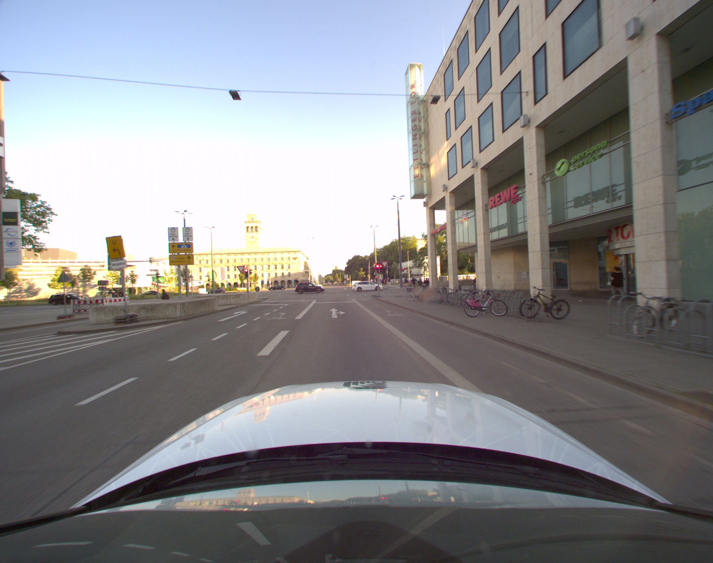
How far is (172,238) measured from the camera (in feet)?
56.1

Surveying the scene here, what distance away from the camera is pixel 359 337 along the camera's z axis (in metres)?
7.41

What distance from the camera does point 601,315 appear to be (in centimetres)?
961

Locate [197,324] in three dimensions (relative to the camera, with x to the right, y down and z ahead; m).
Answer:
(-6.45, 1.73, 10.50)

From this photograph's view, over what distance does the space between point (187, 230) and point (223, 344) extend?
45.1ft

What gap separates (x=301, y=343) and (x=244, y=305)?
572 inches

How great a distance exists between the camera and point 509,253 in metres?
25.5

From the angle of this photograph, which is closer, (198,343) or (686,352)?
(686,352)

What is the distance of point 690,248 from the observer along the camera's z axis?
34.6 feet

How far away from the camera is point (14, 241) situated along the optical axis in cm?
2081

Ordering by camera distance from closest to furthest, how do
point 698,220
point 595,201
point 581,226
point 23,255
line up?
point 698,220 < point 595,201 < point 581,226 < point 23,255

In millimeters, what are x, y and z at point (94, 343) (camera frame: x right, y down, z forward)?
(-7490, 1754, 7480)

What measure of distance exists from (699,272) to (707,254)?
68cm

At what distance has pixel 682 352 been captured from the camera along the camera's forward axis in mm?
4952

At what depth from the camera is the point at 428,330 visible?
823 centimetres

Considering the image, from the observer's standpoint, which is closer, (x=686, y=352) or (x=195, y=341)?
(x=686, y=352)

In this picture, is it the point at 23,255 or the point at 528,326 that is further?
the point at 23,255

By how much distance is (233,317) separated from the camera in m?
12.7

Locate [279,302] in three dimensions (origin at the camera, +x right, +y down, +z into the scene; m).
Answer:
(-7.28, 1.95, 23.57)

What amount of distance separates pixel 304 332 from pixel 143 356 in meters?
3.95

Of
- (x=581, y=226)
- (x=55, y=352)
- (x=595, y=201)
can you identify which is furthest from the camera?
(x=581, y=226)

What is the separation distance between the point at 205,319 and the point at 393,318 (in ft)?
28.2

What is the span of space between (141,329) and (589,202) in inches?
857
